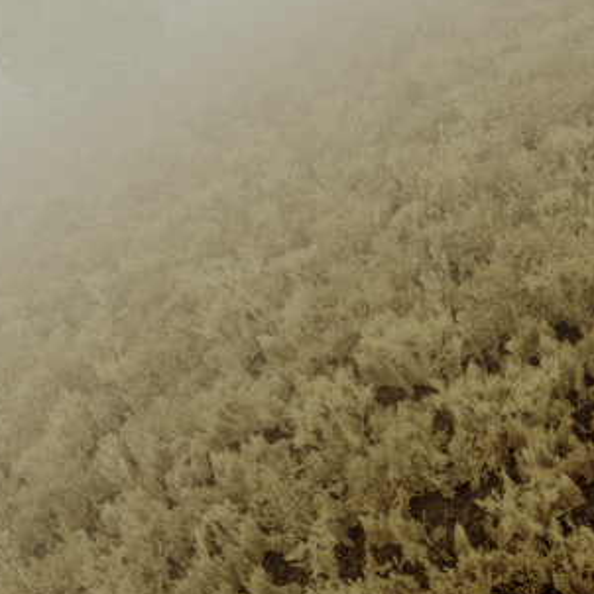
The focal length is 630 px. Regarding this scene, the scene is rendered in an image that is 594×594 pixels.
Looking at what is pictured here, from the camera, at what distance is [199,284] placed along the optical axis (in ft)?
22.6

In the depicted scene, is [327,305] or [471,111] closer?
[327,305]

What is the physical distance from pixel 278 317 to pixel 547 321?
8.73 ft

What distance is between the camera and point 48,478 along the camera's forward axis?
534 cm

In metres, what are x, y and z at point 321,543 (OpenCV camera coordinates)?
(0.17, 1.50, 3.86)

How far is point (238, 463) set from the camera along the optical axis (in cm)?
483

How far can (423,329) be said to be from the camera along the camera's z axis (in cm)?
464

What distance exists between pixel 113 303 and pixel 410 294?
4.72 m

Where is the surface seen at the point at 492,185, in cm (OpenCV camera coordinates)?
(221, -125, 678)

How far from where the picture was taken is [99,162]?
14.2 meters

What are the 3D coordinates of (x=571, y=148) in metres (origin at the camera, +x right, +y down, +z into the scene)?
(2.86, -1.55, 6.19)

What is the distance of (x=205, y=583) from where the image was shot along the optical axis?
4150mm

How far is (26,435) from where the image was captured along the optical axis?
6324mm

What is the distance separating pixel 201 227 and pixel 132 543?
444 cm

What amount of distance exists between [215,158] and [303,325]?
6.47 meters

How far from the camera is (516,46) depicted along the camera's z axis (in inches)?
400

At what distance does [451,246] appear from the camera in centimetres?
631

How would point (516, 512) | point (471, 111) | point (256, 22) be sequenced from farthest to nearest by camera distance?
point (256, 22), point (471, 111), point (516, 512)

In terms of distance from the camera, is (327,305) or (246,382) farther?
(327,305)

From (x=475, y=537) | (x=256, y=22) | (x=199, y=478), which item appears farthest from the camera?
(x=256, y=22)

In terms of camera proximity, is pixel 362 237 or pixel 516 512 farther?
pixel 362 237

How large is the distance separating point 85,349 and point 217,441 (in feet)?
7.50

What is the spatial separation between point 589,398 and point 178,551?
3171mm
